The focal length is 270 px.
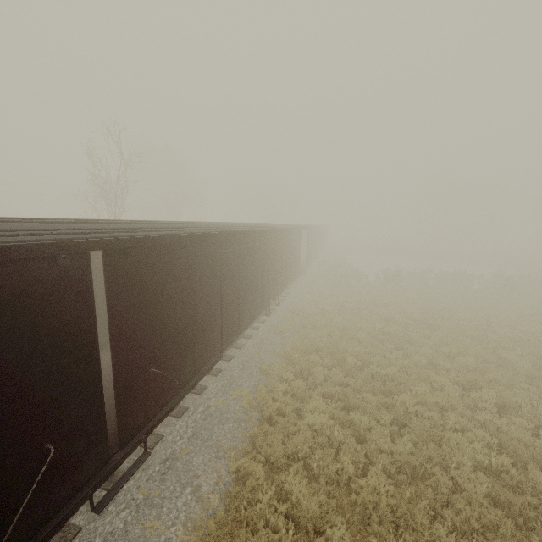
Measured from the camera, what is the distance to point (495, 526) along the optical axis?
15.9ft

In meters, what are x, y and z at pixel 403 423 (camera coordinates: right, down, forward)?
(3.77, 4.33, 7.71)

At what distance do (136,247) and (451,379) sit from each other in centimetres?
1113

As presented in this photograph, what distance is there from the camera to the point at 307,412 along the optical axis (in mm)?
7879

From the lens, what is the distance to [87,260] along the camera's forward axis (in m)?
3.72

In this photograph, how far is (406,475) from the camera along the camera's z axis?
6.17 meters

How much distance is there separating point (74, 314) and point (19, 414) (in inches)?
46.9

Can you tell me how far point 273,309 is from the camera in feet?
52.3

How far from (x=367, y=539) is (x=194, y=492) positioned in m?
3.36

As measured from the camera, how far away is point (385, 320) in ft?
49.9

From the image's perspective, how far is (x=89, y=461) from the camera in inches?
155

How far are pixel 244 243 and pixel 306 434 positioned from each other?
5994 mm

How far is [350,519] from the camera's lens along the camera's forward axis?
17.6ft

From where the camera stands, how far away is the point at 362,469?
21.0ft

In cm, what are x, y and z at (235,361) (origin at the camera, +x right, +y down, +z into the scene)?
(-130, 334, 1005)

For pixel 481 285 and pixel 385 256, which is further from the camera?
pixel 385 256

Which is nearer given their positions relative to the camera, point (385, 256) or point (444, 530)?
point (444, 530)

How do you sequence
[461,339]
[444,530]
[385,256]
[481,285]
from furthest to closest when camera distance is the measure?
[385,256], [481,285], [461,339], [444,530]

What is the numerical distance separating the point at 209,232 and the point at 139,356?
3.36 meters

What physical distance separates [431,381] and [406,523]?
567 cm

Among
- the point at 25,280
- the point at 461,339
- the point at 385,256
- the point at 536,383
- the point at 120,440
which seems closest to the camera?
the point at 25,280

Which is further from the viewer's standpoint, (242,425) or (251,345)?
(251,345)
